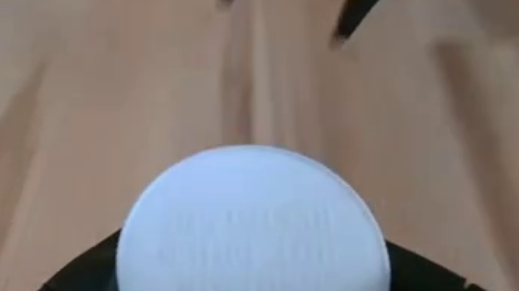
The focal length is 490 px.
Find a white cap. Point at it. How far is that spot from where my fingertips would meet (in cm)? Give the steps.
Where the fingertips would meet: pixel (249, 241), depth ~ 10.9 cm
White cap: pixel (251, 264), depth ~ 8.2 cm
Forward = object depth - fingertip depth = 8.2 - 10.9 = -2.7 cm
Right of the fingertips ~ -0.2 cm
Down from the fingertips ~ -0.1 cm
Straight-line distance = sqrt(forward**2 + right**2 + down**2) = sqrt((-2.7)**2 + (-0.2)**2 + (-0.1)**2) = 2.7 cm
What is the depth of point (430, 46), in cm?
24.4
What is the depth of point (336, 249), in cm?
8.2
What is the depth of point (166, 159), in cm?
20.6
